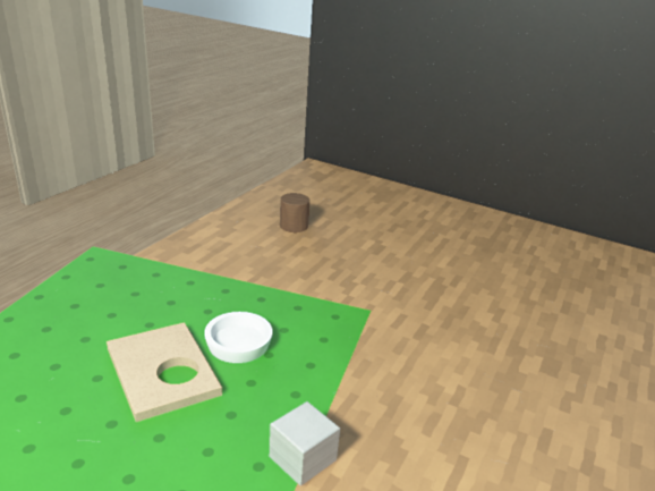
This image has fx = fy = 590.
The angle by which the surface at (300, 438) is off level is 0°.
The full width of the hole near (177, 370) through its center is 3.3 centimetres.
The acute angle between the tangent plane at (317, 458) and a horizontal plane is 90°.
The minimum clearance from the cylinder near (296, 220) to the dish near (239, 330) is 19.3 centimetres.
